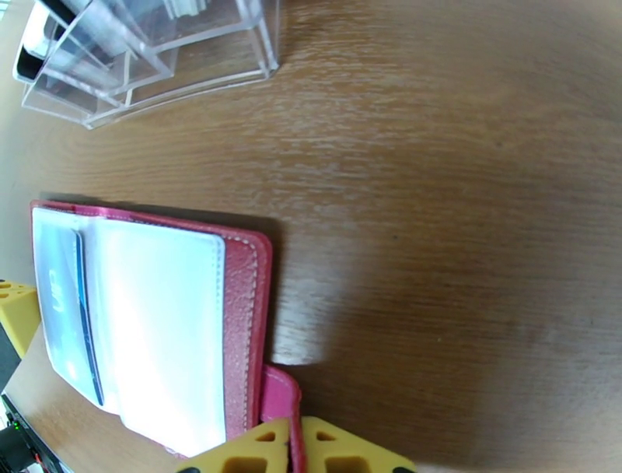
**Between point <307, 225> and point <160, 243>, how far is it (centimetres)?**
Roughly 4.8 cm

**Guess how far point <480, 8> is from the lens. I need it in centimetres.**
Roughly 6.1 cm

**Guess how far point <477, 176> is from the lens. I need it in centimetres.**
Roughly 7.3 cm

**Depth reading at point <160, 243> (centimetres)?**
Roughly 9.9 cm

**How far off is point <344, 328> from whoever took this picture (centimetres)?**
Roughly 9.1 cm

